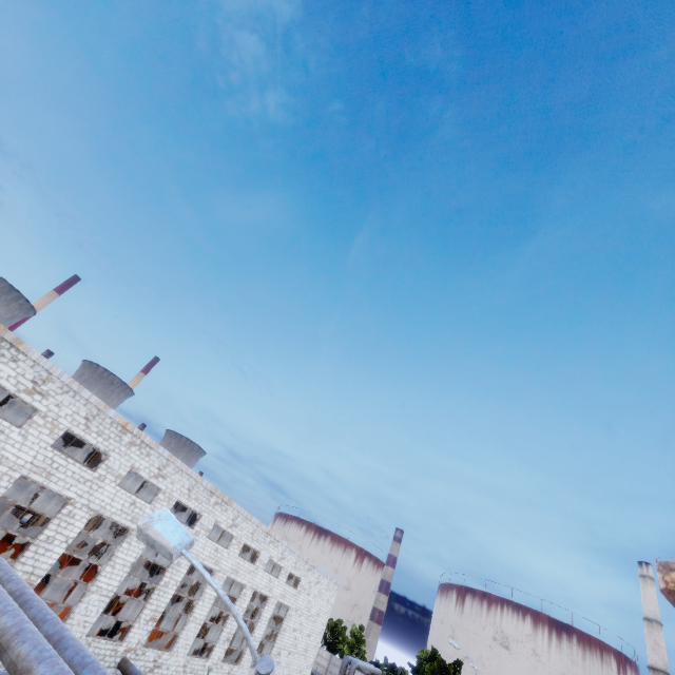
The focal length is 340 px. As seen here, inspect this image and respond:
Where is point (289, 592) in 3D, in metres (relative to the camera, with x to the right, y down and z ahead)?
(-4.89, 25.97, 34.41)

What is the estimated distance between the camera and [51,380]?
55.2 ft

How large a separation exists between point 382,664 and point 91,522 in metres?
47.7

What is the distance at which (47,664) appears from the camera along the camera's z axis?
6008mm

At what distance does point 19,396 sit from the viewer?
15.8m

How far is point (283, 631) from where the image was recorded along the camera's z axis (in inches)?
1330

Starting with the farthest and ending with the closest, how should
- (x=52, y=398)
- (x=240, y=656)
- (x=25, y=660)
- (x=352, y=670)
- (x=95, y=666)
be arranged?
(x=352, y=670)
(x=240, y=656)
(x=52, y=398)
(x=95, y=666)
(x=25, y=660)

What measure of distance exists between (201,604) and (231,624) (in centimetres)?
475

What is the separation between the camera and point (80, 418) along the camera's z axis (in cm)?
1800

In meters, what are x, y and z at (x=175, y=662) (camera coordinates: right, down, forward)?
(-11.28, 22.67, 23.52)

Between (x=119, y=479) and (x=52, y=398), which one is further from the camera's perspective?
(x=119, y=479)

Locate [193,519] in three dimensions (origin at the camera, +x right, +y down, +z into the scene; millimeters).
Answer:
(-19475, 24612, 45656)

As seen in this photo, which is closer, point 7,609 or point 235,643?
point 7,609

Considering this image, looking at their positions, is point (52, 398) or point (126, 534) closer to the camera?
point (52, 398)

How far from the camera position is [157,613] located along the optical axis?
22.2 meters

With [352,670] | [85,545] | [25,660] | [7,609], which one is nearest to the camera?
[25,660]

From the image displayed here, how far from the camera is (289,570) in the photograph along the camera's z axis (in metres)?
34.2

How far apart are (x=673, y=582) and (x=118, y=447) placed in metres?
101

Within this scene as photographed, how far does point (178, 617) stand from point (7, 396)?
30.2 meters

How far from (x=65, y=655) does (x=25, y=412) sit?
106 ft

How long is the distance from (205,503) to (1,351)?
16.2 metres

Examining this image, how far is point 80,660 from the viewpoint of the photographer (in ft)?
22.2

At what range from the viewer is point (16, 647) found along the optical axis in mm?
6359
